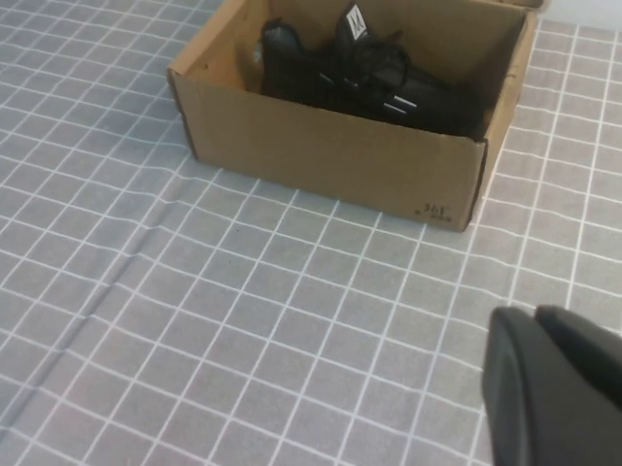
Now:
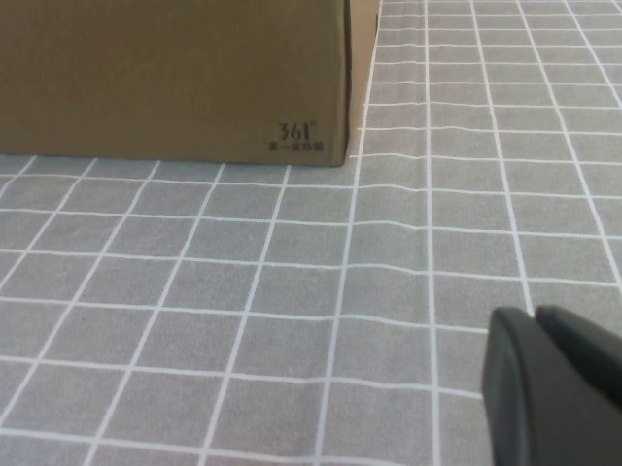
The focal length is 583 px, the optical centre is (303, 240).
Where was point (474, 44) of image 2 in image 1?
[597, 119]
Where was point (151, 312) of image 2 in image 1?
[329, 322]
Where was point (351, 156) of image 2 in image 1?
[470, 224]
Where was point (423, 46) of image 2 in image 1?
[554, 113]
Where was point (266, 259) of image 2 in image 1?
[400, 301]
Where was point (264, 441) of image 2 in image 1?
[385, 418]
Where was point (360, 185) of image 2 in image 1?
[471, 253]
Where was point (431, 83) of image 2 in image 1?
[549, 158]
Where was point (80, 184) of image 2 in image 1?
[288, 212]
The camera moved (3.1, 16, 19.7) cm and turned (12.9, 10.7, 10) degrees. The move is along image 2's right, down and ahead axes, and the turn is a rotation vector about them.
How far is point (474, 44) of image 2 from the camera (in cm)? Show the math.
In image 1: (597, 119)
Lens distortion: small
Corrected for the turn = (597, 119) rotated by (-12.9, -10.7, -10) degrees = (453, 220)
Disparity in y = 220 - 44 = 176 px
Pixels from centre = 220 - 240 = -20 px
Depth = (focal length * move down - pixels from centre * move ahead) / disparity = (583 * 16 - (-20) * 19.7) / 176 = (9328 - (-394)) / 176 = 9722 / 176 = 55.2 cm
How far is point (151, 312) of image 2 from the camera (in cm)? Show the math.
In image 1: (329, 322)
Lens distortion: small
Corrected for the turn = (329, 322) rotated by (-12.9, -10.7, -10) degrees = (245, 467)
Disparity in y = 467 - 312 = 155 px
Pixels from centre = 467 - 240 = 227 px
Depth = (focal length * move down - pixels from centre * move ahead) / disparity = (583 * 16 - 227 * 19.7) / 155 = (9328 - 4471.9) / 155 = 4856.1 / 155 = 31.3 cm
